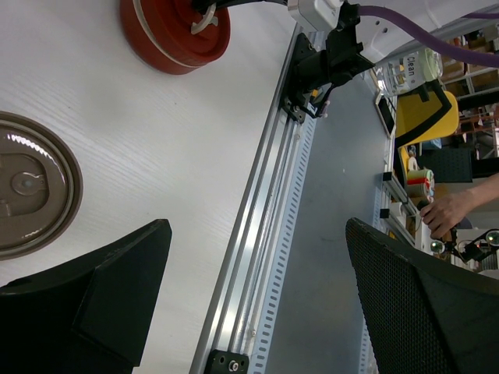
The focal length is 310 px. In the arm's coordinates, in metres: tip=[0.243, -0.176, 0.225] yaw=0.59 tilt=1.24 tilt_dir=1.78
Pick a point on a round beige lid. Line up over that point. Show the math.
Round beige lid: pixel (40, 174)
Spot straight below the gripper: (96, 237)
Error right in the picture ≈ -0.055 m
Error up in the picture ≈ 0.053 m
Picture right, in the arm's axes = (cos(yaw), sin(yaw)) = (cos(0.59), sin(0.59)) = (0.831, 0.556)
Picture up, in the arm's axes = (-sin(yaw), cos(yaw)) = (-0.556, 0.831)
Move = error right * picture right + error up * picture up = -0.055 * (0.831, 0.556) + 0.053 * (-0.556, 0.831) = (-0.075, 0.013) m
Goal = tip + move = (0.243, -0.176) + (-0.075, 0.013) = (0.168, -0.163) m
Length of the move = sqrt((-0.075)^2 + 0.013^2) = 0.076 m
Lined up already (within 0.02 m)? 0.076 >= 0.02, so no
